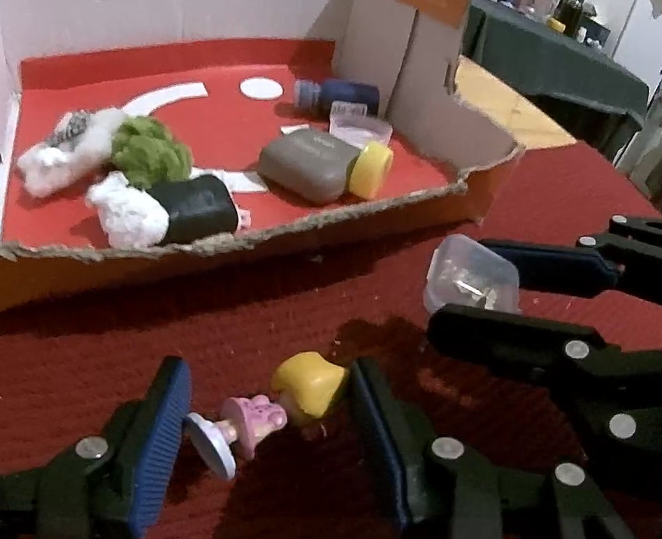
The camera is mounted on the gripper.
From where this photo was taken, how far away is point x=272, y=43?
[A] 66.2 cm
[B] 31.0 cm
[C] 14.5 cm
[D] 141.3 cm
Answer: B
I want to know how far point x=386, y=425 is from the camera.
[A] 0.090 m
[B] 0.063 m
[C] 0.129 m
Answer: A
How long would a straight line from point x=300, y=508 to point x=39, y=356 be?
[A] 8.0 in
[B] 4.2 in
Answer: B
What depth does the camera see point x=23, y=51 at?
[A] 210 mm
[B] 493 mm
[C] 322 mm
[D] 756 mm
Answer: A
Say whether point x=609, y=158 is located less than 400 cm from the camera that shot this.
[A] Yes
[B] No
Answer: A
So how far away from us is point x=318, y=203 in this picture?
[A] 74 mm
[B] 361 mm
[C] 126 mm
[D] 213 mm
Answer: D
